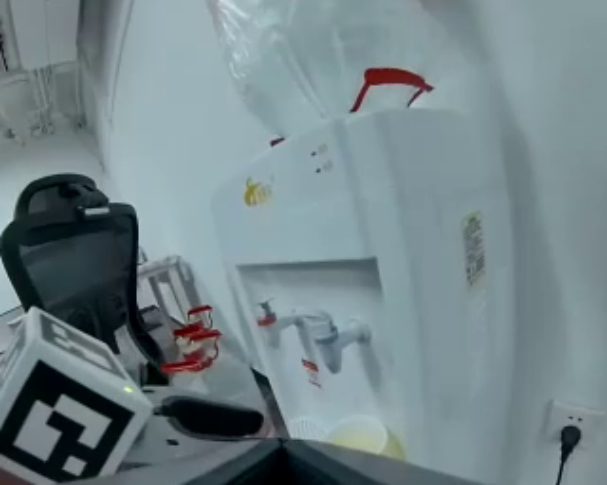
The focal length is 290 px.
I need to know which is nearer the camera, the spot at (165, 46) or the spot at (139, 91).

the spot at (165, 46)

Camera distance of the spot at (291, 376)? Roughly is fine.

38 centimeters

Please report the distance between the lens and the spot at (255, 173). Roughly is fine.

27 centimeters

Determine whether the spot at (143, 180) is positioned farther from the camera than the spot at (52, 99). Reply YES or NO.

NO

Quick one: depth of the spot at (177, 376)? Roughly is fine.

62 centimeters

